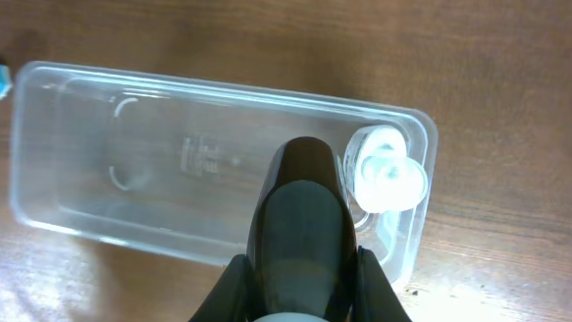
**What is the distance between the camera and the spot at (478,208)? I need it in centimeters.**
Approximately 31.1 cm

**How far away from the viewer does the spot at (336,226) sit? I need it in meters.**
Approximately 0.088 m

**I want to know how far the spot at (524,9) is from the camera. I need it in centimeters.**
Approximately 29.0 cm

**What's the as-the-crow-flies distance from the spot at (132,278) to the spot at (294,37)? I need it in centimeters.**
Approximately 32.0 cm

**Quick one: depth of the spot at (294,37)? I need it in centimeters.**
Approximately 31.5 cm

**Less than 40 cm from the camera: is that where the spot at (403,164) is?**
Yep

